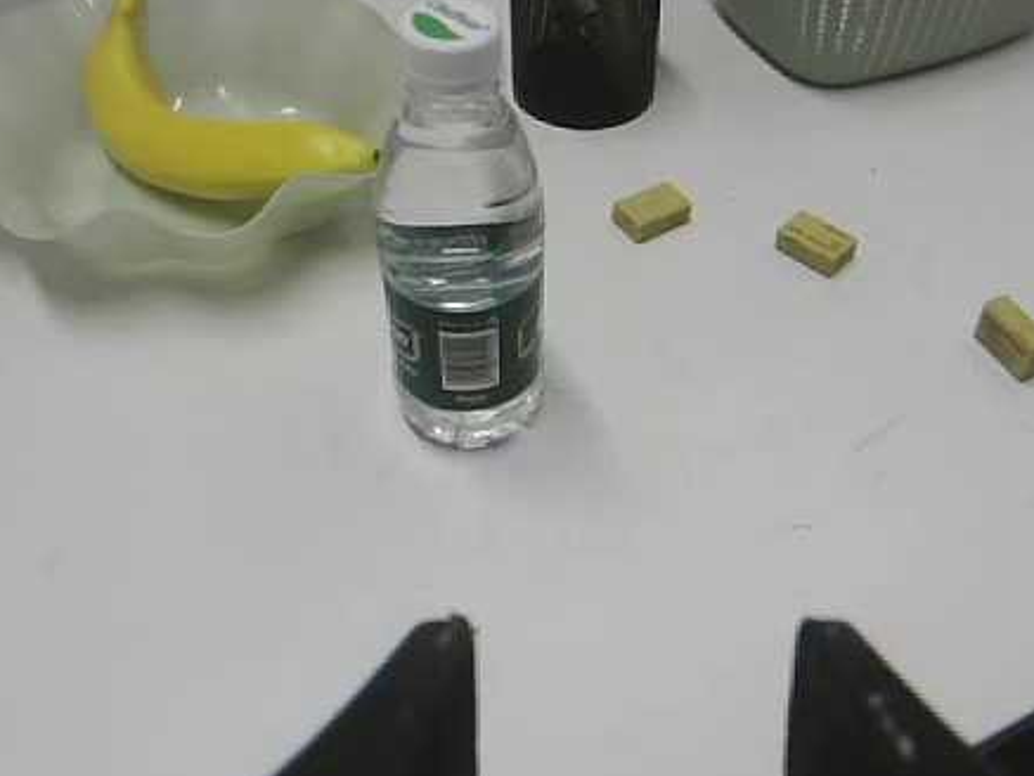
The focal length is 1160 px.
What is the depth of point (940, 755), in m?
0.09
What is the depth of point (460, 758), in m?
0.11
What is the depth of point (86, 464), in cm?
43.7
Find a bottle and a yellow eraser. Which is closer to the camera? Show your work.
Bottle: pixel (457, 209), depth: about 36.5 cm
Yellow eraser: pixel (1016, 339), depth: about 48.3 cm
Depths: 36.5 < 48.3
Closer: bottle
